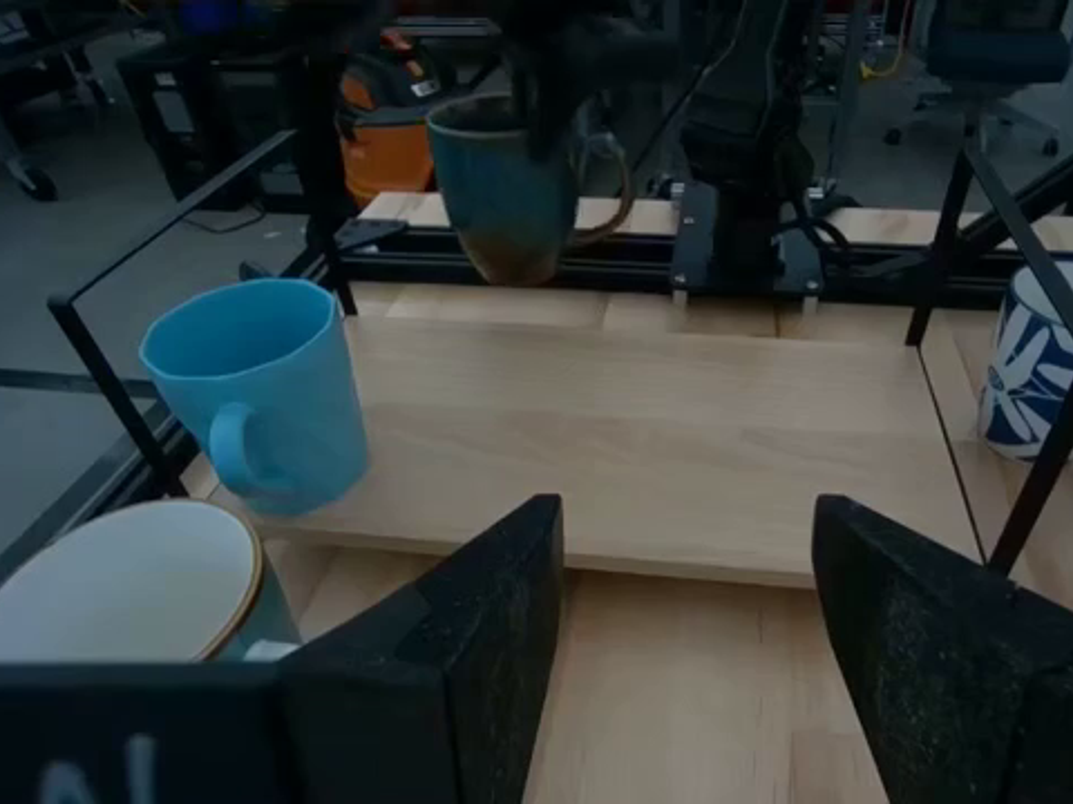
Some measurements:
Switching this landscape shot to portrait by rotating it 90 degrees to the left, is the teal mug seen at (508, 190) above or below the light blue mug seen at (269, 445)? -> Above.
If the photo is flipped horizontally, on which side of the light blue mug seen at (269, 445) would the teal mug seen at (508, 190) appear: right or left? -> Left.
